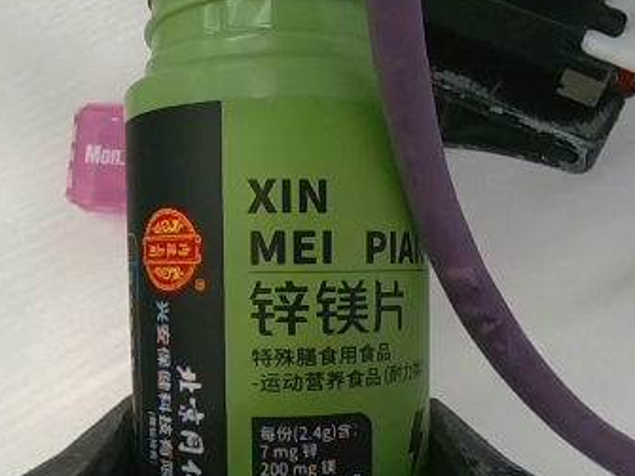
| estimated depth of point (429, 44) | 18.6 cm |
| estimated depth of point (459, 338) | 29.3 cm |
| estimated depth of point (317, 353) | 10.0 cm |
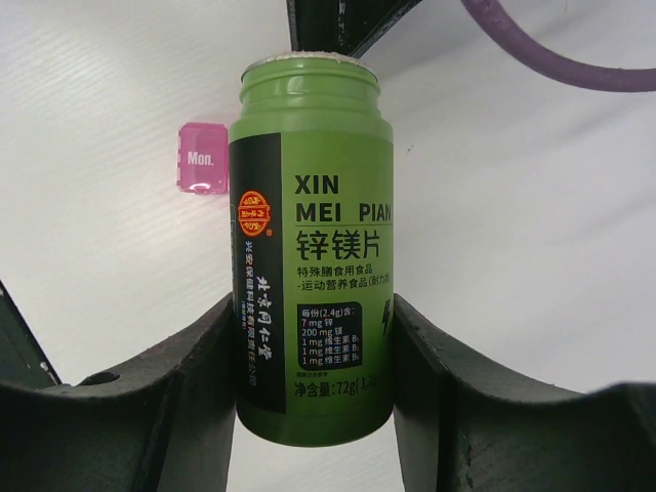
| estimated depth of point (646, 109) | 26.6 cm |
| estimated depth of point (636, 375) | 28.8 cm |
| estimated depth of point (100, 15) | 23.7 cm |
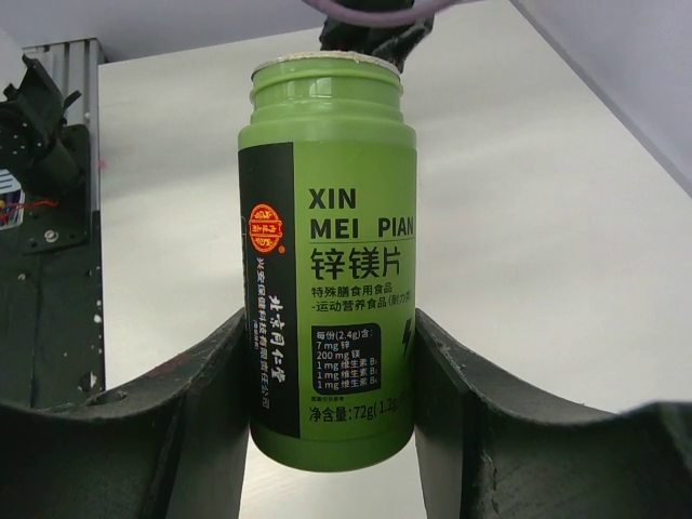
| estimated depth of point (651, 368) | 41.4 cm |
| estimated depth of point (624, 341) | 42.8 cm |
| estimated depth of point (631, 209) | 51.6 cm |
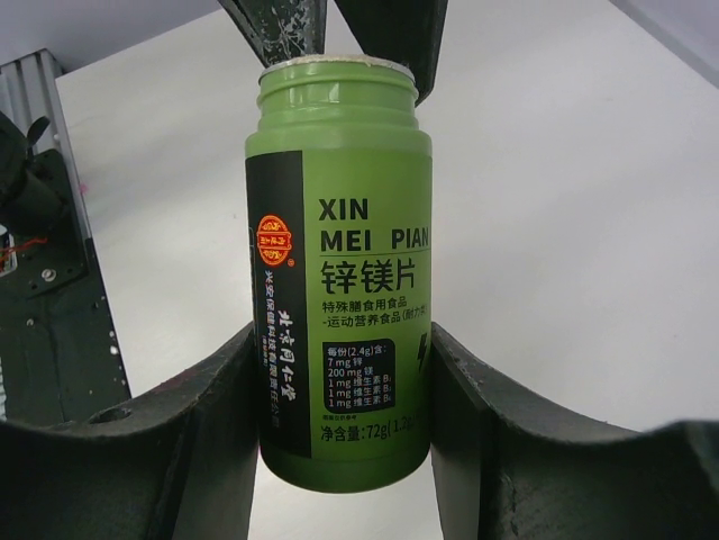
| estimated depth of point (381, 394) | 10.4 cm |
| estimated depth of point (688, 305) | 39.5 cm |
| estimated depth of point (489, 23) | 56.9 cm |
